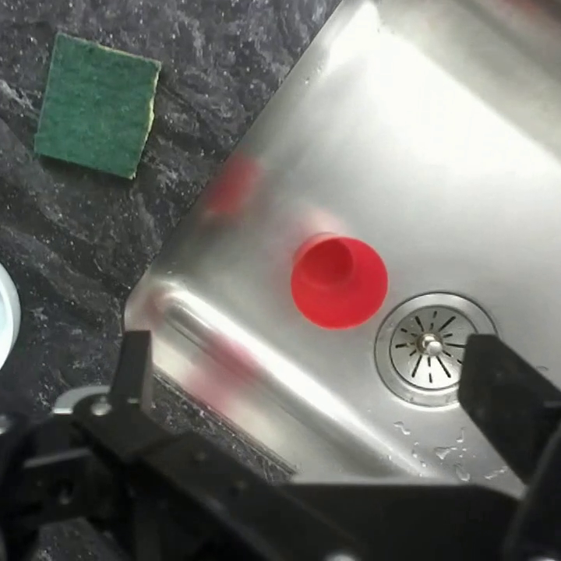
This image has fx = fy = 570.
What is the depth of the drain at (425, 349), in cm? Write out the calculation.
True size: about 11.3 cm
Edges: (400, 396), (456, 295)
Size in the image = sqrt((456 - 400)^2 + (396 - 295)^2) = 115 px
Depth = focal length * true size / size in the image = 570 * 11.3 / 115 = 56.0 cm
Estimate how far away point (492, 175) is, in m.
0.508
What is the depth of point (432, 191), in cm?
52.1
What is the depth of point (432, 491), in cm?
9.5
